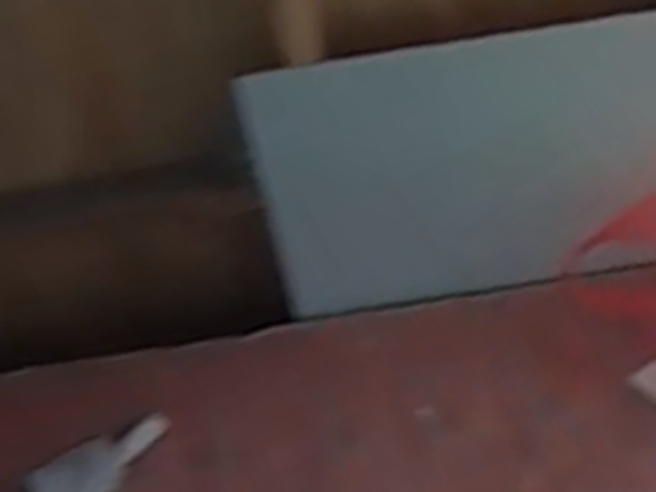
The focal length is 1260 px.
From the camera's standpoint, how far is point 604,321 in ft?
4.878

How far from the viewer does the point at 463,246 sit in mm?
1510

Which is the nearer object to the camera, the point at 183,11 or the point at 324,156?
the point at 183,11

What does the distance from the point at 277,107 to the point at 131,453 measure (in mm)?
414

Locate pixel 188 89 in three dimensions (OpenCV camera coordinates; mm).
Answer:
(-145, -164, 1350)

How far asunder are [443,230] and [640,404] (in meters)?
0.308

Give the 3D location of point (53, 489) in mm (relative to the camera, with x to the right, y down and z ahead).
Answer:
(-296, 264, 1394)

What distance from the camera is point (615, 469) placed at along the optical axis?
53.90 inches

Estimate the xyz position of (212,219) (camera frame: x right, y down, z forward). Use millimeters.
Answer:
(-133, -30, 1476)

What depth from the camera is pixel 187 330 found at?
5.067 feet

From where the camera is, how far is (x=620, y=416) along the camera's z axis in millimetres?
1409

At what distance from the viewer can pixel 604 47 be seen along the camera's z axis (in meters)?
1.347

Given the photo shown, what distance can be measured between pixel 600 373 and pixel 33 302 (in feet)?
2.176

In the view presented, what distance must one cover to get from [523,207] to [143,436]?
509 millimetres

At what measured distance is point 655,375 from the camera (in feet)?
4.657

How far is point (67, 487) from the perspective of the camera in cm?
139.3

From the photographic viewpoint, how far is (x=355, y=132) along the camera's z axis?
1.402 metres

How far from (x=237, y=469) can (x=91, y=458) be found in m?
0.160

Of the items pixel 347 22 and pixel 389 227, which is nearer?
pixel 347 22

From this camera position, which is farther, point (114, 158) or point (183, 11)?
point (114, 158)

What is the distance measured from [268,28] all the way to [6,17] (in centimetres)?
25.2
